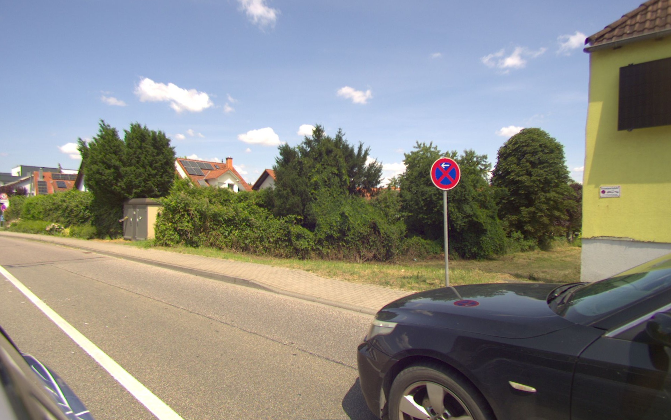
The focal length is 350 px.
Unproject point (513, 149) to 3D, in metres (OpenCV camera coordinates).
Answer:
(18.61, -5.78, 35.39)

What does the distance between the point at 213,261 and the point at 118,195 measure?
11.9 metres

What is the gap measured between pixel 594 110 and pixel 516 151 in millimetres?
31901

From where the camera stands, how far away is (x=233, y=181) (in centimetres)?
4244

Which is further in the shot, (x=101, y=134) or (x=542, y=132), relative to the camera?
(x=542, y=132)

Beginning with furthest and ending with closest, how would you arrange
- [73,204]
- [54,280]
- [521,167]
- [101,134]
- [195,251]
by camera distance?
[521,167]
[73,204]
[101,134]
[195,251]
[54,280]

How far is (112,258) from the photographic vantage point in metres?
12.7

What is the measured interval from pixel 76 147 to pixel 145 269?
13.9 m

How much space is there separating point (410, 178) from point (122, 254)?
2154 cm

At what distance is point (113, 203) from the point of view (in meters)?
19.1

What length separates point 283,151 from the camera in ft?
72.7

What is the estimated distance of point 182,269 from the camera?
30.8 ft

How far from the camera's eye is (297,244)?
18110mm

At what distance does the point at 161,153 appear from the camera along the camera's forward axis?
1979 centimetres

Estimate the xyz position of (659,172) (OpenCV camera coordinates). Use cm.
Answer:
(558, -59, 591)

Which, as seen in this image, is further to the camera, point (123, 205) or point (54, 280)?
point (123, 205)

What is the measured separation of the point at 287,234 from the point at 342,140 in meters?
7.45

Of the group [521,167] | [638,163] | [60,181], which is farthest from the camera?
[60,181]

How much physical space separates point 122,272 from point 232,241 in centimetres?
711

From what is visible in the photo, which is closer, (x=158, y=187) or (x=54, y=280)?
(x=54, y=280)

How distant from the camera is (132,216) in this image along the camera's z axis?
18.5 m

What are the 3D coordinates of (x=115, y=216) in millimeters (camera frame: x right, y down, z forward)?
(-12076, 418, 19643)

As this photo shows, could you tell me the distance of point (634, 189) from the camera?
6145 mm
